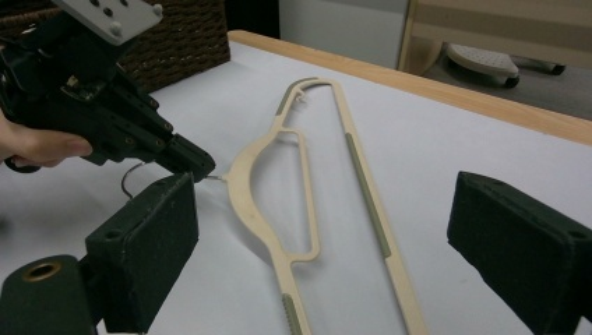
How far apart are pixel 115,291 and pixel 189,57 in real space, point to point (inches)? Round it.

17

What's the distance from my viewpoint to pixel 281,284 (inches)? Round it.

8

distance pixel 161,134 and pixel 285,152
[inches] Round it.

5

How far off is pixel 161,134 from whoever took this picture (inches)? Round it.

9

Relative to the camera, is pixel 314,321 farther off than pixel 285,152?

No.

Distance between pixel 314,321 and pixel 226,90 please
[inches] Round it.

13

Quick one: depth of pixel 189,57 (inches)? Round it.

17

